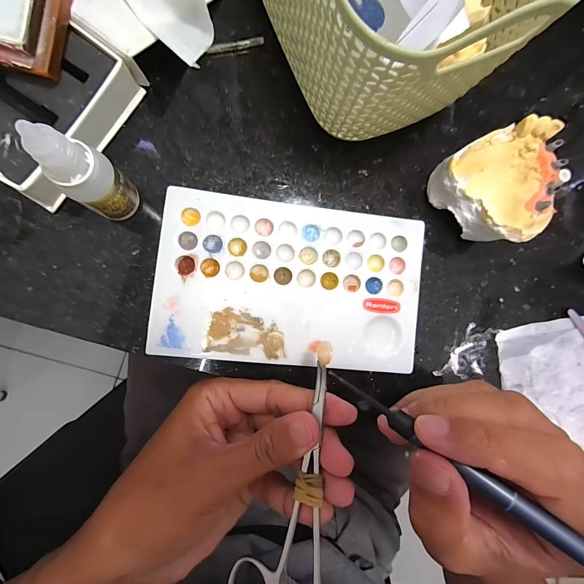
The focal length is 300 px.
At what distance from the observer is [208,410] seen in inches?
6.43

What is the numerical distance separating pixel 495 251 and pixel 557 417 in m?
0.119

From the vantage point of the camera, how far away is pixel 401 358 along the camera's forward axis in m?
0.182

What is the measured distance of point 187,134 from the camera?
0.179 meters

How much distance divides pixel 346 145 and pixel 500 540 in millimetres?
213

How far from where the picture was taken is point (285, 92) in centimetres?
18.8

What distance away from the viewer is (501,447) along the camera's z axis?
10.2cm

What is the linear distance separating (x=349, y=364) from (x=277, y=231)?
88 millimetres

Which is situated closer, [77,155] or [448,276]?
[77,155]

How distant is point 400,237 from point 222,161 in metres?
0.118

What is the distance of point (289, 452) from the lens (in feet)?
0.466

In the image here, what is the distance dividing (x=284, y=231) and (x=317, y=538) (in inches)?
5.98

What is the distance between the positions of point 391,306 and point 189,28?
0.618 feet

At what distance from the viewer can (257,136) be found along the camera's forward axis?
7.27 inches

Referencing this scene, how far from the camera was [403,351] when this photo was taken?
0.600 feet

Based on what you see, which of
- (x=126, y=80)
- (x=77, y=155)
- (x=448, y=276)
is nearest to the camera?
(x=77, y=155)

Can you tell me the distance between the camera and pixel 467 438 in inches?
4.23

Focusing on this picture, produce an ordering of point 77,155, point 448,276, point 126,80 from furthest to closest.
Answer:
point 448,276
point 126,80
point 77,155

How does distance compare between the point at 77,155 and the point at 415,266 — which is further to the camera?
the point at 415,266

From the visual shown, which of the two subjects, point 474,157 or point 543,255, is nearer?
point 474,157

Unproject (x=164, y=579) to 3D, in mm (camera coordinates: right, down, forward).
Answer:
(-61, 138, 145)

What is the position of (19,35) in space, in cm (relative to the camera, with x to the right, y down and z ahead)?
(-12.0, -11.3, 13.3)

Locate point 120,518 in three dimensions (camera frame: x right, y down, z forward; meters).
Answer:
(-0.076, 0.100, 0.133)
